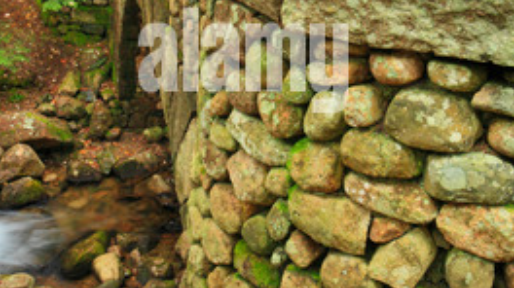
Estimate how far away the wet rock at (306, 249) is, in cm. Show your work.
Edges: (286, 240), (316, 261)
Physical span ≈ 12.6 cm
Span in the image = √((316 − 286)² + (261 − 240)²) = 37 px
Focal length ≈ 680 px
Depth = focal length × physical span / span in the image = 680 × 12.6 / 37 = 231.6 cm
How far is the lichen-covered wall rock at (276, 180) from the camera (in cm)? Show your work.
Edges: (278, 167), (278, 198)
Physical span ≈ 11.0 cm
Span in the image = 198 − 167 = 31 px
Depth = focal length × physical span / span in the image = 680 × 11.0 / 31 = 241.3 cm
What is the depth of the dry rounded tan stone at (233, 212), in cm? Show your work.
Edges: (210, 189), (246, 220)
Physical span ≈ 19.4 cm
Span in the image = √((246 − 210)² + (220 − 189)²) = 48 px
Depth = focal length × physical span / span in the image = 680 × 19.4 / 48 = 274.8 cm
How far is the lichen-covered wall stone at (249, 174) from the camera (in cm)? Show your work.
Edges: (242, 150), (242, 201)
Physical span ≈ 19.7 cm
Span in the image = 201 − 150 = 51 px
Depth = focal length × physical span / span in the image = 680 × 19.7 / 51 = 262.7 cm
